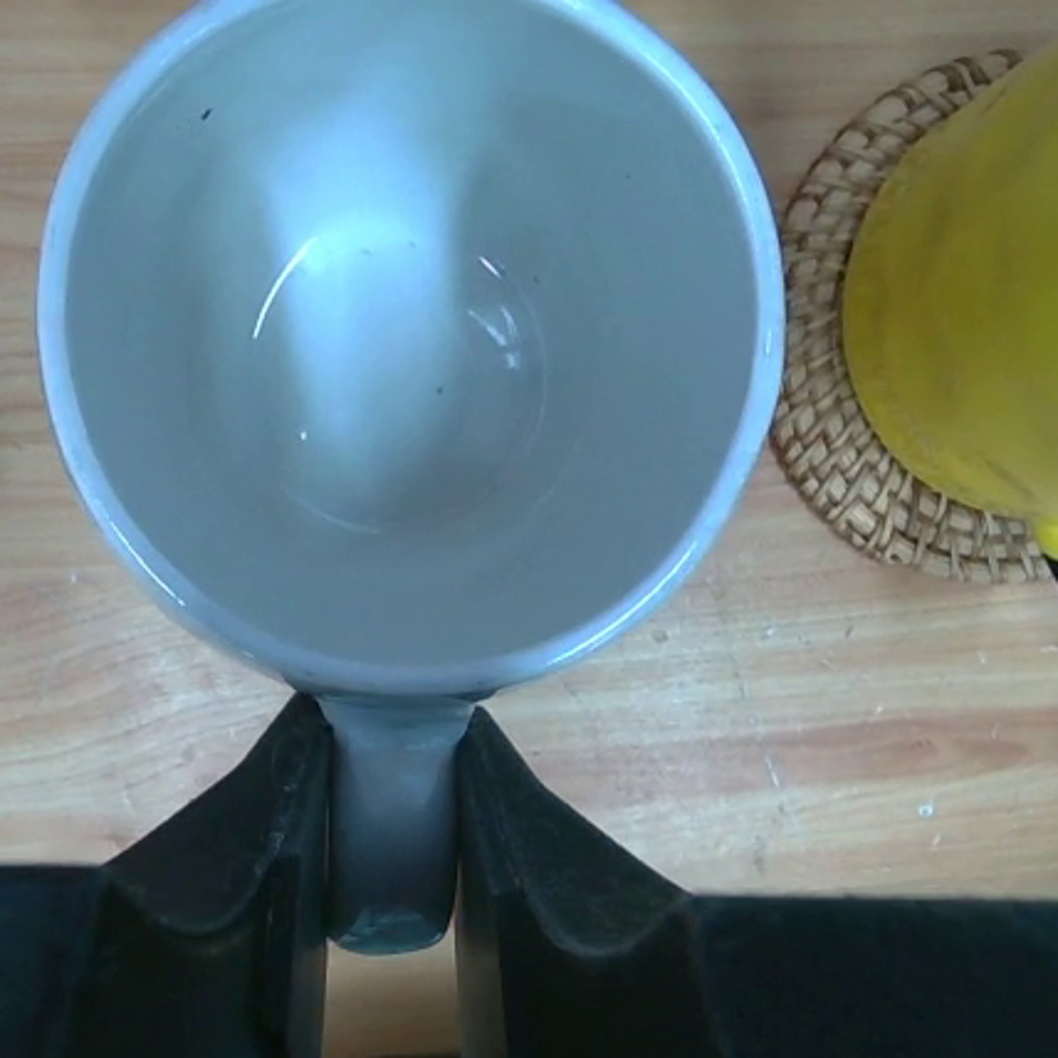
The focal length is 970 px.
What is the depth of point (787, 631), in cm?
21.0
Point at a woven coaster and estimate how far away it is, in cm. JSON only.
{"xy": [893, 517], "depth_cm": 20.2}
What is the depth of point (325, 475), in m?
0.149
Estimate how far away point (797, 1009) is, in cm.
3.1
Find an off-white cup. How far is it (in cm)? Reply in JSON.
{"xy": [411, 278], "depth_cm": 14.5}
